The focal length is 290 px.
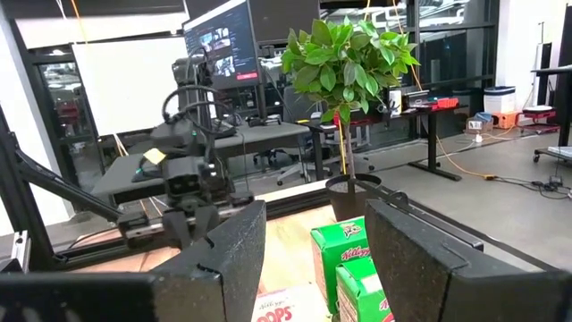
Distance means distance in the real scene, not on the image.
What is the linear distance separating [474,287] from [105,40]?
3787 mm

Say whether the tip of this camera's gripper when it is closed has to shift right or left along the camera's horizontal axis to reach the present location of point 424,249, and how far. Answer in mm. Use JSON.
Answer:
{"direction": "right", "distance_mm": 20}

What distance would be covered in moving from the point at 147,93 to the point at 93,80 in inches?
20.62

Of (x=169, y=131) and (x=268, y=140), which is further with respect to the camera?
(x=268, y=140)

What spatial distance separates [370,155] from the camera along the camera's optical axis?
4.374 meters

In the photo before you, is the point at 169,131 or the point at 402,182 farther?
the point at 402,182

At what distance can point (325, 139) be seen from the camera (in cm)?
351.3

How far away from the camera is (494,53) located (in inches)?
190.22

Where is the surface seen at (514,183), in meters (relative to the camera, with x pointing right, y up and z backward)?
(2.206, -0.223, -2.859)

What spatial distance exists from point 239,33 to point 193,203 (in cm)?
89.4

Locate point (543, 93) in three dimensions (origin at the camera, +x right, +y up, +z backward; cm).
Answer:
(374.3, 101.0, -428.0)

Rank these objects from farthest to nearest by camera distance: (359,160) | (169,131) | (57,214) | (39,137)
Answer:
1. (359,160)
2. (57,214)
3. (39,137)
4. (169,131)

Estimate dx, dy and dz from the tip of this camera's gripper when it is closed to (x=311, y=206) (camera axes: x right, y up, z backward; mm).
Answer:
(40, -100, -662)

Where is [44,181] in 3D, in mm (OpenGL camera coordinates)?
(-494, -39, -572)

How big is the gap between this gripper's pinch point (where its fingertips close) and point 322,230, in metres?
0.205

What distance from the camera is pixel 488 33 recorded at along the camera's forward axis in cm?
478.9

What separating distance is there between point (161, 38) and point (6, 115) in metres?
1.570

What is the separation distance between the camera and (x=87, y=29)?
2936mm

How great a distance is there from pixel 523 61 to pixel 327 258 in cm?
572.4

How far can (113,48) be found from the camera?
9.898 feet

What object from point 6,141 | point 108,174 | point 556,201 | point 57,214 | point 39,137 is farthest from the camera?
point 57,214

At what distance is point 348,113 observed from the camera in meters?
0.526

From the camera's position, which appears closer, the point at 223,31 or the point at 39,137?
the point at 223,31

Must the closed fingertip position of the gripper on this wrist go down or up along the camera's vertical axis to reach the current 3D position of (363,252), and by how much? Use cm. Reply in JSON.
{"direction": "down", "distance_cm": 7.4}

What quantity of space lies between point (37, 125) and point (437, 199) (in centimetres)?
384.2

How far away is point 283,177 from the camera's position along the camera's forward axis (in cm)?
352.4

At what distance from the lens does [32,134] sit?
266.9 centimetres
